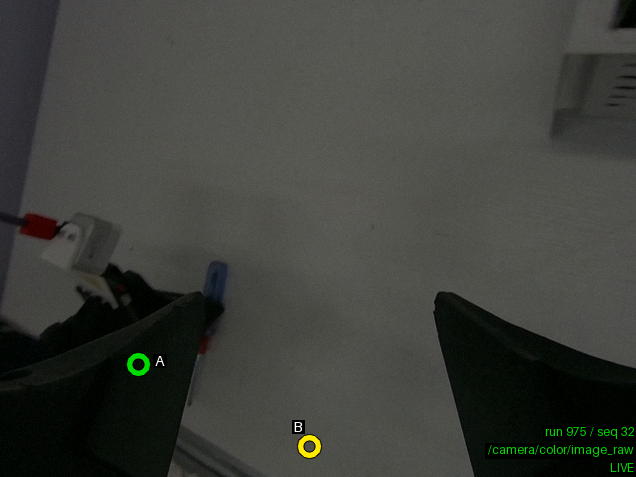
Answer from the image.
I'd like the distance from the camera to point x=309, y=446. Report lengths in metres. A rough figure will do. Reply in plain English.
About 0.37 m from the camera.
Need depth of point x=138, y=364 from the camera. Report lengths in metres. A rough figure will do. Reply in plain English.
It's 0.10 m away.
